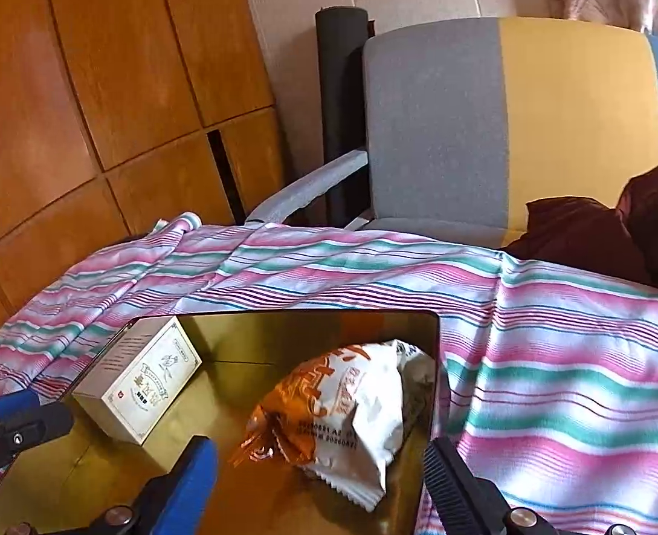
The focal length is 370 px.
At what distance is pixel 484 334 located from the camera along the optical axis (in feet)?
0.884

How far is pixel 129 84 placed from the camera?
0.849 meters

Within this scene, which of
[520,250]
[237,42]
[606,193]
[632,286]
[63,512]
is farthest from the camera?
[237,42]

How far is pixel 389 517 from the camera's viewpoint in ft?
0.511

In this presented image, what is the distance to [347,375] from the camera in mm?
167

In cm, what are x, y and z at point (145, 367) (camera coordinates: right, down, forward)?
(-13.7, 6.9, 24.5)

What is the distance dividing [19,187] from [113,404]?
0.766m

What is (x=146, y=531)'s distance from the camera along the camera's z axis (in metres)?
0.058

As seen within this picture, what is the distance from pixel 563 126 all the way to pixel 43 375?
1.027 metres

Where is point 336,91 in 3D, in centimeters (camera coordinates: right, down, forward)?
(2.5, -53.3, 102.9)

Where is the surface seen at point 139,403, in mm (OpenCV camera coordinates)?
(-141, 95, 235)

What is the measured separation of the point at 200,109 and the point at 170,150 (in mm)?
183

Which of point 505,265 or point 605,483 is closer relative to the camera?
point 605,483

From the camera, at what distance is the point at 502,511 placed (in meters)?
0.067

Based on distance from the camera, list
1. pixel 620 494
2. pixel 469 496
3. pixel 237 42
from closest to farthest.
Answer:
pixel 469 496 < pixel 620 494 < pixel 237 42

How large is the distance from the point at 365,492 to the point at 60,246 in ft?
3.029

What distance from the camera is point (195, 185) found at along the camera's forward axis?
1101 mm

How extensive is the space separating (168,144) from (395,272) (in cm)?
92.2

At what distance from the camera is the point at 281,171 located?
1417mm

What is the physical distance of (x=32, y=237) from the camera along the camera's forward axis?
0.676 meters

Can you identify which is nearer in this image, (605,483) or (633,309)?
(605,483)

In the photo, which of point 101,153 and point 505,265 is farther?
point 101,153

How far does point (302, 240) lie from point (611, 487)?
1.392 feet
